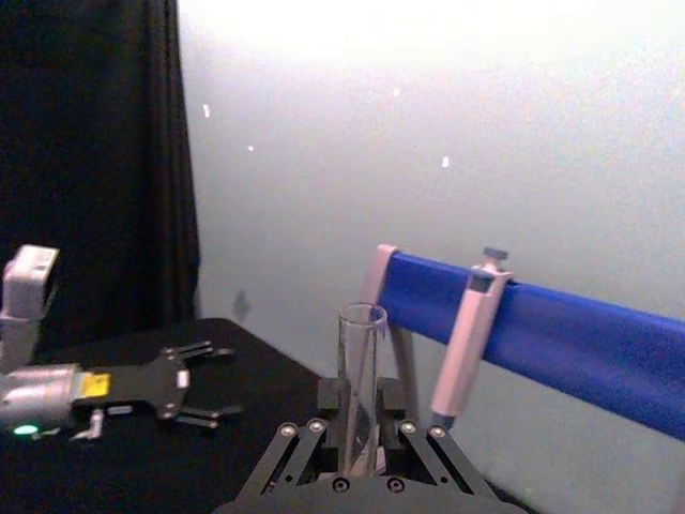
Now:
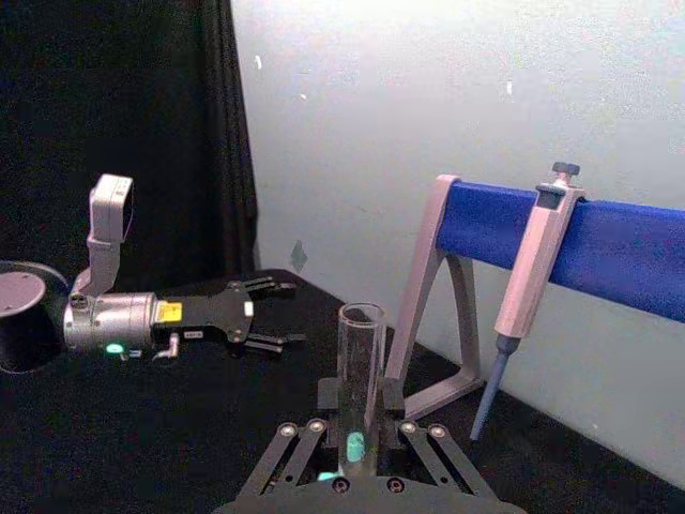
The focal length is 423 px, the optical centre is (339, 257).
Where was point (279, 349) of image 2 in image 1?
[213, 424]
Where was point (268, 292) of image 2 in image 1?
[204, 358]
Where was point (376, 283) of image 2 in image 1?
[319, 339]
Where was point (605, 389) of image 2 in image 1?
[537, 454]
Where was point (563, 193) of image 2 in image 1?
[493, 277]
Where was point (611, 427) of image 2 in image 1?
[544, 493]
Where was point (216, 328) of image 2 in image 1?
[145, 402]
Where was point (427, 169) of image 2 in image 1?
[370, 231]
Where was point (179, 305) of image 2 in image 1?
[105, 377]
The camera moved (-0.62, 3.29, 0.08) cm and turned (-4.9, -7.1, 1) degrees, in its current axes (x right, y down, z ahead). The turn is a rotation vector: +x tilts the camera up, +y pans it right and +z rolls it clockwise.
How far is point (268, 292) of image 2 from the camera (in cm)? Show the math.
Match in image 1: (204, 358)
Lens distortion: small
With the camera's turn undone = (204, 358) rotated by (4.9, 7.1, -1) degrees = (263, 320)
Disparity in y = 320 − 292 = 28 px
Pixels from centre = 320 − 257 = 63 px
Depth = (focal length × move down − pixels from centre × move ahead) / disparity = (423 × 3.29 − 63 × 0.08) / 28 = (1391.67 − 5.04) / 28 = 1386.63 / 28 = 49.5 cm
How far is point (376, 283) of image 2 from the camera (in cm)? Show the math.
Match in image 1: (319, 339)
Lens distortion: small
With the camera's turn undone = (319, 339) rotated by (4.9, 7.1, -1) degrees = (373, 302)
Disparity in y = 302 − 283 = 19 px
Pixels from centre = 302 − 257 = 45 px
Depth = (focal length × move down − pixels from centre × move ahead) / disparity = (423 × 3.29 − 45 × 0.08) / 19 = (1391.67 − 3.6) / 19 = 1388.07 / 19 = 73.1 cm
